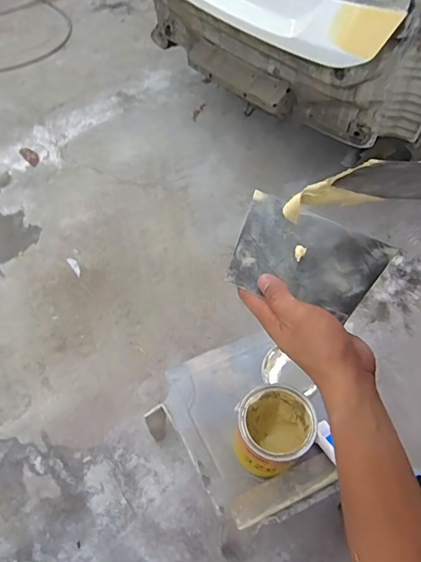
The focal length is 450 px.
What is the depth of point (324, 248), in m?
0.42
